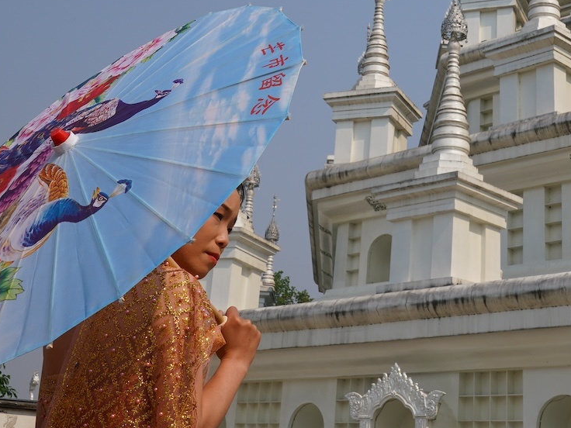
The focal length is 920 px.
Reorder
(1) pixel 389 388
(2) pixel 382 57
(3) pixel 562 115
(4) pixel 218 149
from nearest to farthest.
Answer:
(4) pixel 218 149, (1) pixel 389 388, (3) pixel 562 115, (2) pixel 382 57

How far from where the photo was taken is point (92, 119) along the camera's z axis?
400 centimetres

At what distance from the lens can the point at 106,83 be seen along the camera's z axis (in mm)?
4306

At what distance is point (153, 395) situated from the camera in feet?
11.0

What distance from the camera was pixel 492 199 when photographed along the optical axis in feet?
43.7

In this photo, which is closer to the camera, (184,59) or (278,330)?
(184,59)

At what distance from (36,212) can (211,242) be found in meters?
0.71

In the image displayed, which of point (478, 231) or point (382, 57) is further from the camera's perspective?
point (382, 57)

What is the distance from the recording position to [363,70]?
1908cm

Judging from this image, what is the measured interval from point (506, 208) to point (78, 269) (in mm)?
11037

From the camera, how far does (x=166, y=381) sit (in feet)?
10.9

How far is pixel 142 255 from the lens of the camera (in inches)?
126

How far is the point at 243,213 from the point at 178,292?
14.8 metres

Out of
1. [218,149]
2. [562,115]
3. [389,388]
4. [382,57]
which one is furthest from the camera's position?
[382,57]

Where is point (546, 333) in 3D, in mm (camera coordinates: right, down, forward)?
(3175, 1449, 11095)

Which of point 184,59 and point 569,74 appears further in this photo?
point 569,74

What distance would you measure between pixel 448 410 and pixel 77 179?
9.29 meters

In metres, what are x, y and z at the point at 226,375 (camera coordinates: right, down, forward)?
(-0.24, 0.65, 3.70)

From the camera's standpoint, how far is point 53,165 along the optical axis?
3.79m

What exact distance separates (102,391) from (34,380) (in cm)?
2822

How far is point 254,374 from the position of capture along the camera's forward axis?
14.6 m

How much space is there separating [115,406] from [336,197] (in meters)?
14.5

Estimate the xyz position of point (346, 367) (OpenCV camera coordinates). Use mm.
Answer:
(889, 2246, 13385)
